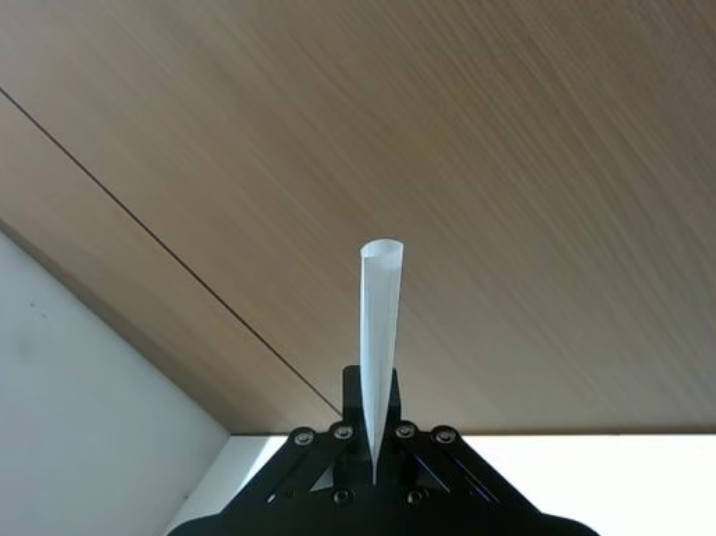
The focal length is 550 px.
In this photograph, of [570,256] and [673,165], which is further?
[570,256]

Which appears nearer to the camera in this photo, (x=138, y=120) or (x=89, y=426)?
(x=138, y=120)

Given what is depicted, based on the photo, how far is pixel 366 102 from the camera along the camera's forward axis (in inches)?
12.56

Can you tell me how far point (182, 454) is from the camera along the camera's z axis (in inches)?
35.09

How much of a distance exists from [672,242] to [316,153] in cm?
21.8

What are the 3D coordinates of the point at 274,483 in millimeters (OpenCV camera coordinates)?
(-20, 52, 132)

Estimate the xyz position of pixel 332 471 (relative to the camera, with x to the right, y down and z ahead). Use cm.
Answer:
(-0.6, 5.1, 13.6)

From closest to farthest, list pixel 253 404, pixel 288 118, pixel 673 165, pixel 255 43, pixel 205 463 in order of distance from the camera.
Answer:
pixel 673 165
pixel 255 43
pixel 288 118
pixel 253 404
pixel 205 463

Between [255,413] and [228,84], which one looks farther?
[255,413]

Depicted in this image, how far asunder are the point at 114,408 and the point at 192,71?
0.644 m

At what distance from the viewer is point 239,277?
539 mm

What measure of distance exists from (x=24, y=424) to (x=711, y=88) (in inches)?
33.97

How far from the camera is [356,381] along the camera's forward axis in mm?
159

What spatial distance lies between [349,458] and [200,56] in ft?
0.992

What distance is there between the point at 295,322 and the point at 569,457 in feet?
0.896

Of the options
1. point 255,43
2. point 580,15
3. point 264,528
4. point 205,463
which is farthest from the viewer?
point 205,463

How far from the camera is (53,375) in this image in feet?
2.586

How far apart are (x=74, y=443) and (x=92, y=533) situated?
0.134 meters

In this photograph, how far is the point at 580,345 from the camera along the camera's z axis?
38.2cm

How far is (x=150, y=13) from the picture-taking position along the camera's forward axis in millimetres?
346

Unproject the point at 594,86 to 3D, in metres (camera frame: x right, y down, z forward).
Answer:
(0.109, -0.084, 0.254)

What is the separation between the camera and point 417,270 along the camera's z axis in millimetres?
405

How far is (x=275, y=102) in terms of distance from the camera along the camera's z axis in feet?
1.155
